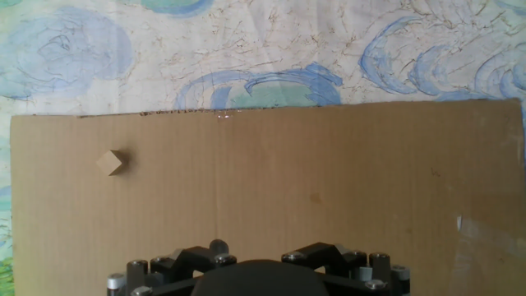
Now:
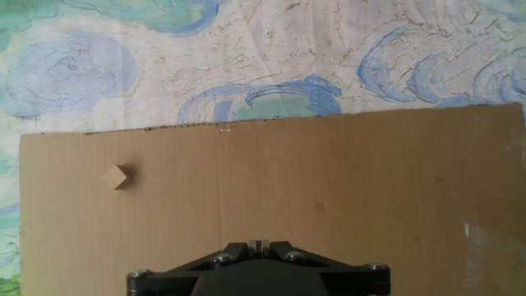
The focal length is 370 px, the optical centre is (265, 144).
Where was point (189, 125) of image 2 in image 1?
[186, 111]
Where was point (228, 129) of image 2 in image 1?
[226, 116]
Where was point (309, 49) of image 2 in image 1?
[311, 36]
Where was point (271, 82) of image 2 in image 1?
[271, 69]
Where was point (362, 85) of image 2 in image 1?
[363, 76]
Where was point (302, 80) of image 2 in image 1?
[303, 68]
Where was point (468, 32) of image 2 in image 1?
[473, 24]
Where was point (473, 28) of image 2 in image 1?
[479, 20]
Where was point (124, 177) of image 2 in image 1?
[119, 162]
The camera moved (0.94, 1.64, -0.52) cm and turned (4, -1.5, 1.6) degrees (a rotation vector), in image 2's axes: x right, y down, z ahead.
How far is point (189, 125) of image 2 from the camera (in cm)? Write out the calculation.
Same point in image 1: (186, 111)
Lens distortion: small
Without the rotation = (186, 111) rotated by (-4, 1.5, -1.6) degrees = (196, 139)
Disparity in y = 139 - 125 = 14 px
Pixels from centre = 139 - 144 = -5 px
Depth = (focal length · move down - pixels from centre · move ahead) / disparity = (370 · 1.64 - (-5) · (-0.52)) / 14 = (606.8 - 2.6) / 14 = 604.2 / 14 = 43.2 cm
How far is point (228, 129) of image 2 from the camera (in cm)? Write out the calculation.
Same point in image 1: (226, 116)
Lens distortion: small
Without the rotation = (226, 116) rotated by (-4, 1.5, -1.6) degrees = (235, 143)
Disparity in y = 143 - 129 = 14 px
Pixels from centre = 143 - 144 = -1 px
Depth = (focal length · move down - pixels from centre · move ahead) / disparity = (370 · 1.64 - (-1) · (-0.52)) / 14 = (606.8 - 0.52) / 14 = 606.28 / 14 = 43.3 cm
